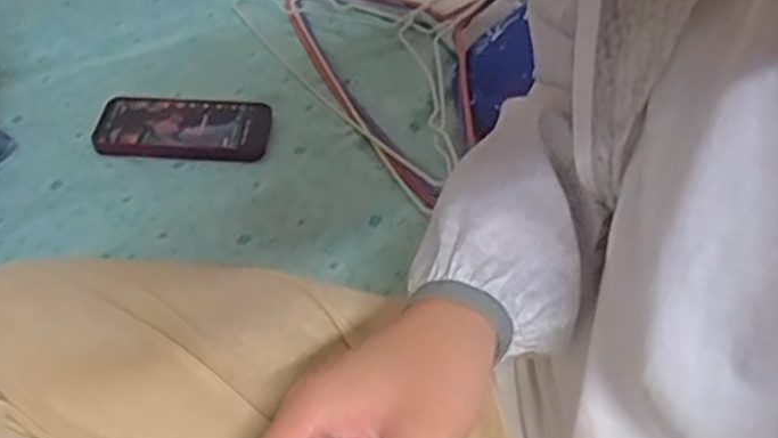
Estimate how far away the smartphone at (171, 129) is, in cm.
72.6
